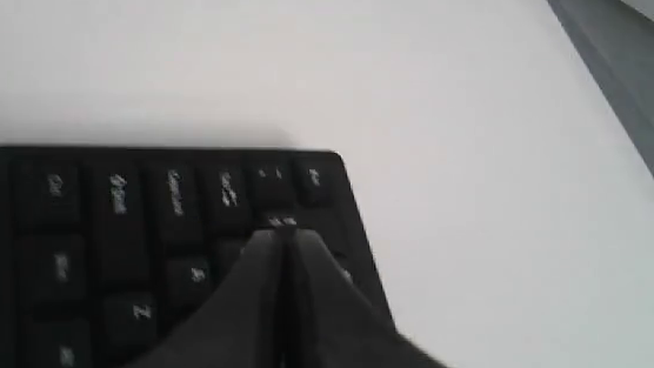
In which direction and by how much should the end effector translate sideways to align with the keyboard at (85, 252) (m)? Round it. Leave out the unit. Use signs: + is right.
-0.06
In which direction and by how much should the end effector translate sideways to align with the key at (51, 261) (m)? Round it. Leave out the unit. Count right as positive.
-0.07
Determine if the end effector, advanced 0.023 metres along its pointing direction, would still be short of the key at (51, 261). Write 1 for yes and 0 for no.
1
What distance separates the keyboard from the camera (m)? Round it. Leave out the unit.
0.17
